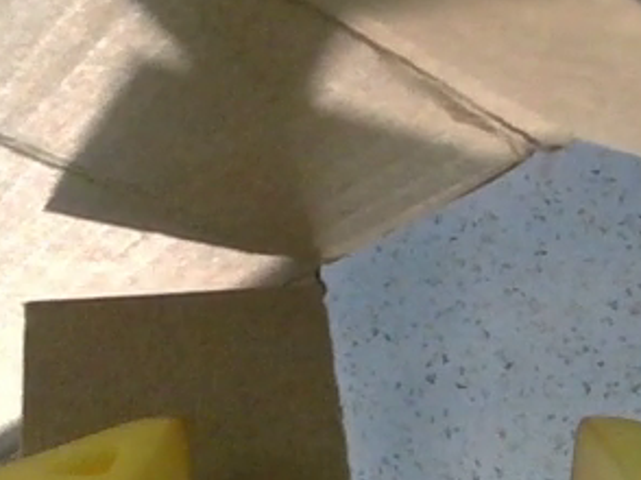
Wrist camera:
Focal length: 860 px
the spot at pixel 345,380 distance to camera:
318 millimetres
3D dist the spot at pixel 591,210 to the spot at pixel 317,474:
160 millimetres
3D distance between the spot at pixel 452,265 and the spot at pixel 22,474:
207 millimetres
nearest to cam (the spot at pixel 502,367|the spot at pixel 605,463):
The spot at pixel 605,463
